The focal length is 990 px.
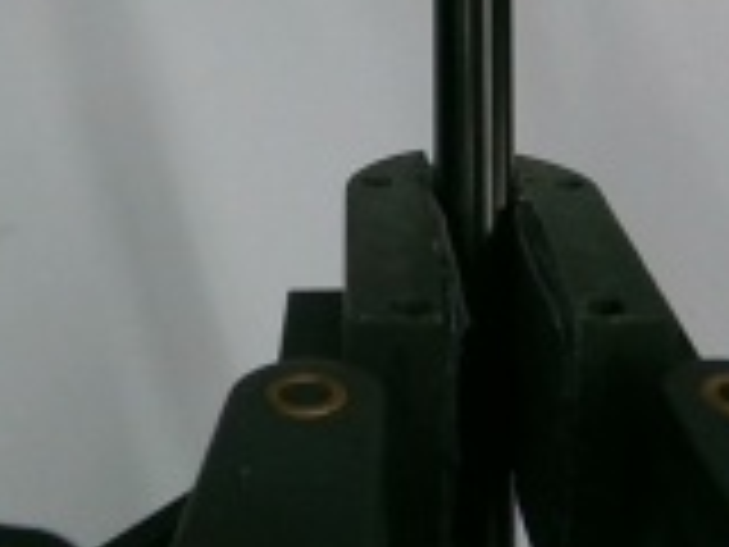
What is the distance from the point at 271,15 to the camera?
0.634ft

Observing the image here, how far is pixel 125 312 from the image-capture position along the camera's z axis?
0.557 feet

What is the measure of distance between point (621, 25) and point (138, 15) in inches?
4.18

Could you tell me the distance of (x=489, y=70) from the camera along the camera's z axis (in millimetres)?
86

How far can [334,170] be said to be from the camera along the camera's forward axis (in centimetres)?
18.8

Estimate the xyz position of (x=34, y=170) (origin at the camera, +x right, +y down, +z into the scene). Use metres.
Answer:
(-0.057, -0.018, 0.171)

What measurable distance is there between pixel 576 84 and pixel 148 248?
0.098m

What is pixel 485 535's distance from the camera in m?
0.085

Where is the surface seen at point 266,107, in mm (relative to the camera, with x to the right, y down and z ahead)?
(-19, -32, 187)

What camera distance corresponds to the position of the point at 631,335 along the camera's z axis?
7.0cm

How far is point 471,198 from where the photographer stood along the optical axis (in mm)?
85

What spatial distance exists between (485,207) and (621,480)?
0.025m

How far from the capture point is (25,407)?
16.1cm

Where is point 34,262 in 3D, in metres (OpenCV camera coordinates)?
(-0.055, -0.002, 0.168)

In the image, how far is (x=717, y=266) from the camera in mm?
207
